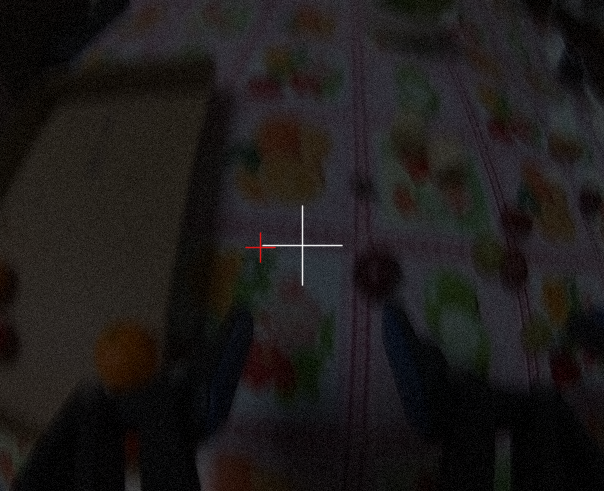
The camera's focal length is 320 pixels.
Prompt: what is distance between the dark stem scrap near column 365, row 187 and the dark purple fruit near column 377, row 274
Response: About 7.6 centimetres, straight-line.

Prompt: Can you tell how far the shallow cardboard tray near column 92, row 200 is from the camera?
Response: Estimated at 19.3 centimetres.

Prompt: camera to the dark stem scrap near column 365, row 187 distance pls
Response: The depth is 21.8 centimetres.

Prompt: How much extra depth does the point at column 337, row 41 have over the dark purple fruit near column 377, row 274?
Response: The point at column 337, row 41 sits 14.8 centimetres further back.

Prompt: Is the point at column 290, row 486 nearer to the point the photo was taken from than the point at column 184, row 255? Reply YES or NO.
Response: YES

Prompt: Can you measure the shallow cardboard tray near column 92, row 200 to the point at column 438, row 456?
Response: 27.8 centimetres or so.

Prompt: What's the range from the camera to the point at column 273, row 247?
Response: Somewhere near 19.4 centimetres.

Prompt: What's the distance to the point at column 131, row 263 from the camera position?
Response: 17.5 centimetres, roughly.

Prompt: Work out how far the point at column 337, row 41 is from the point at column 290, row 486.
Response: Around 41.1 centimetres, point to point.

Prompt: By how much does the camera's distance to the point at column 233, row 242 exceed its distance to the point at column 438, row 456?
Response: That's about 5.8 centimetres.

